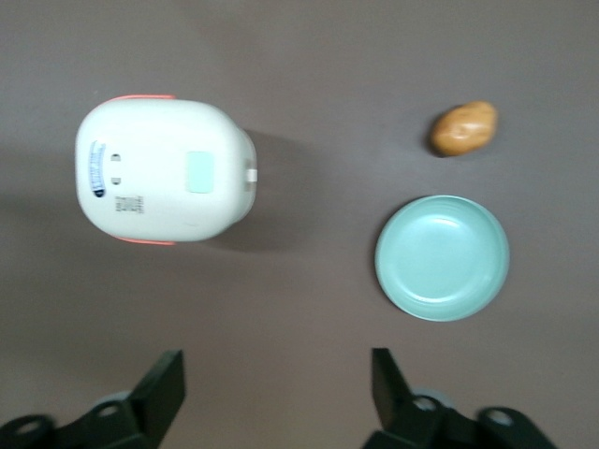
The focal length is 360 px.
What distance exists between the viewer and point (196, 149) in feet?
1.284

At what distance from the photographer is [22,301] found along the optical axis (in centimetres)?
61.4

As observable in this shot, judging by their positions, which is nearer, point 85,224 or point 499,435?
point 499,435

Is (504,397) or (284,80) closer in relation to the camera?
(284,80)

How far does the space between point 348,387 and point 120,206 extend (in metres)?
0.461

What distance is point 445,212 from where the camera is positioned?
56.0cm

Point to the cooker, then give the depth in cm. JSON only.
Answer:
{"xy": [164, 170], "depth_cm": 39.3}

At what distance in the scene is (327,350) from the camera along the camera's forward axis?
0.604 metres

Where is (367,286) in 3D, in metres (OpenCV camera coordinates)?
(0.104, 0.101, 0.589)

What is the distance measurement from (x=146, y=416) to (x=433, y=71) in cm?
58.3

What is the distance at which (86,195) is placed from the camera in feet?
1.318

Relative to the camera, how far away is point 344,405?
0.615 metres

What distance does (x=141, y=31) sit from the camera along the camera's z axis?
555mm

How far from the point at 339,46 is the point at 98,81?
1.256 feet

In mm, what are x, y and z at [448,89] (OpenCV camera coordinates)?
(222, -209, 549)

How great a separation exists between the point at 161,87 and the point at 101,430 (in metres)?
0.574

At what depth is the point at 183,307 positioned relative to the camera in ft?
1.985

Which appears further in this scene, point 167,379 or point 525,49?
point 525,49

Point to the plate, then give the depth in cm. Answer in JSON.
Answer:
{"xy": [442, 257], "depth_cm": 57.2}
